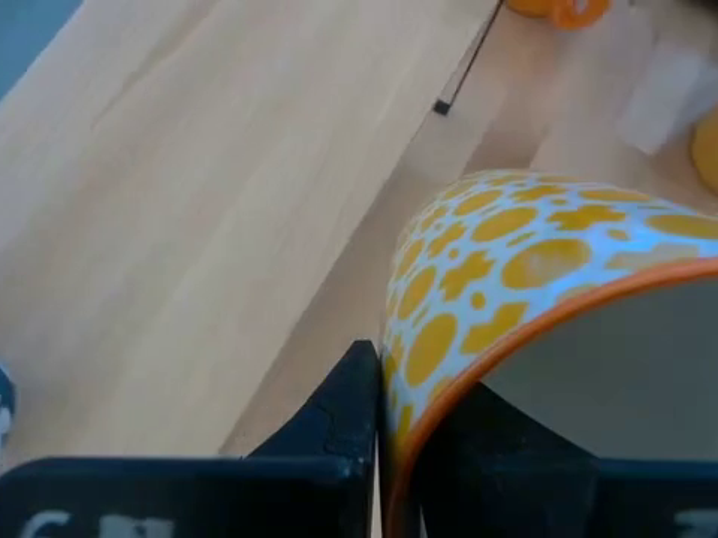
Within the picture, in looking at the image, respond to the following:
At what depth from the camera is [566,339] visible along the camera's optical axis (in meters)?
0.13

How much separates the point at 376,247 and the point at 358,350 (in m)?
0.30

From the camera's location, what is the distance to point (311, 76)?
0.857ft

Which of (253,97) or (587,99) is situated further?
(587,99)

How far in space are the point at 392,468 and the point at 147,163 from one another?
8.64 inches

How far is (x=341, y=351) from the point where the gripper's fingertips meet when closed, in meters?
0.27

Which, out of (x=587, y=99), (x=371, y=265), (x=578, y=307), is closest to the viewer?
(x=578, y=307)

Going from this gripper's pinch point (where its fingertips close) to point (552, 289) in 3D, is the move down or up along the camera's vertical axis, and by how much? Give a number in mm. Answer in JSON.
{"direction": "up", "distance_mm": 17}

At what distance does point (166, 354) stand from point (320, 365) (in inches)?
6.50

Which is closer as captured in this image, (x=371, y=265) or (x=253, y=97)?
(x=253, y=97)

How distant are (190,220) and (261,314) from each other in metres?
0.06

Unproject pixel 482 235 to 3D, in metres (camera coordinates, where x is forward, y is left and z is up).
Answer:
(0.095, -0.024, 0.007)

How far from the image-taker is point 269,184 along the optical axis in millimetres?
247

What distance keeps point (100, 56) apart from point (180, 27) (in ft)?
0.14

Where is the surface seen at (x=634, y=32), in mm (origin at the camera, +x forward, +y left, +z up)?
(461, -258, 222)

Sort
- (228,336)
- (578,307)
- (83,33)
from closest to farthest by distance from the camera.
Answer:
(578,307), (228,336), (83,33)

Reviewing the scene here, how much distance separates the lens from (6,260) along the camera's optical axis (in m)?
0.23

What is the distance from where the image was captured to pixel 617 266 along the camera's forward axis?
68 millimetres

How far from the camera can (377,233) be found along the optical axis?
399mm

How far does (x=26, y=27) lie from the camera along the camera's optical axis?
1251 millimetres

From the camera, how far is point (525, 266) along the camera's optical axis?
3.06 inches

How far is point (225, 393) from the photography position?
225 millimetres

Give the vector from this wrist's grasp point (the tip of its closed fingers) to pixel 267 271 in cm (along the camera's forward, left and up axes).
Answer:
(12.9, 5.2, 1.9)

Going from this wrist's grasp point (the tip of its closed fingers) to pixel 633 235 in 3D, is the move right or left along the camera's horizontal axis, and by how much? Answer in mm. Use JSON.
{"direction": "right", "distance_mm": 35}

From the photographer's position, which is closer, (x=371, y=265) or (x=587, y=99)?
(x=371, y=265)

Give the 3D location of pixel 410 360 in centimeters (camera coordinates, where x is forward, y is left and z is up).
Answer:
(8.1, -0.8, -1.5)

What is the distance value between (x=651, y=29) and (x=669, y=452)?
0.48m
